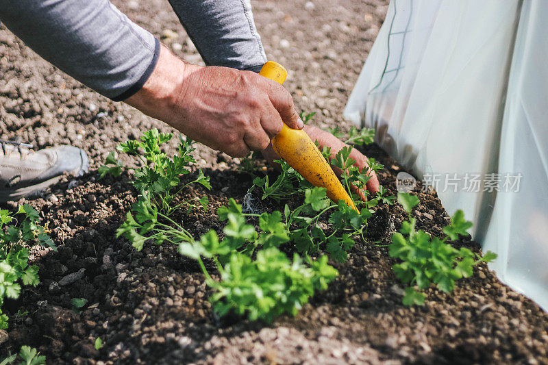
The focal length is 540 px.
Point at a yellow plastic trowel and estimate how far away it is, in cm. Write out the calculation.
Location: (304, 150)
Edges: (262, 69), (357, 211)
Size in pixels = √((357 - 262)² + (211 - 69)²) = 171 px
Real size ≈ 23.0 cm
Distance = focal length × real size / size in pixels = 540 × 23.0 / 171 = 72.6 cm
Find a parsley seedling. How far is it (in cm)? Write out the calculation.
Location: (431, 255)
Edges: (398, 200), (458, 279)
Size in pixels = √((458 - 398)² + (279 - 200)²) = 99 px
Real size ≈ 10.5 cm
Distance = focal length × real size / size in pixels = 540 × 10.5 / 99 = 57.3 cm
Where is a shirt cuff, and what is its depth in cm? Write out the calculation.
Location: (142, 77)
Edges: (122, 101), (159, 40)
Size in pixels = √((159 - 122)² + (101 - 40)²) = 71 px
Real size ≈ 8.4 cm
Distance = focal length × real size / size in pixels = 540 × 8.4 / 71 = 63.9 cm
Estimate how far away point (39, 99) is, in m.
0.995
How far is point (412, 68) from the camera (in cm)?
84.1
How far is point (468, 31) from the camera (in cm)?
70.1
